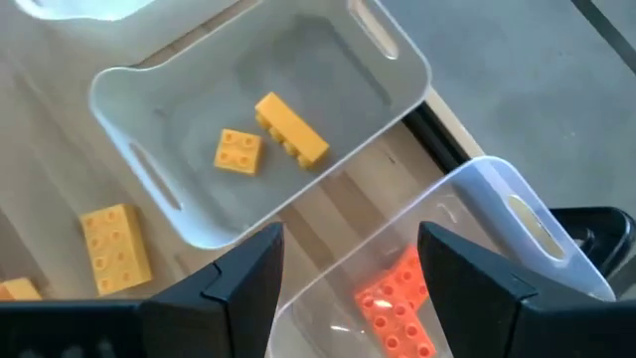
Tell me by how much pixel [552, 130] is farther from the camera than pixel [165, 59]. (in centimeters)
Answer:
93.0cm
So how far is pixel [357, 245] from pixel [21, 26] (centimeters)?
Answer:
35.4cm
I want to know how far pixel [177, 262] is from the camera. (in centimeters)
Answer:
26.6cm
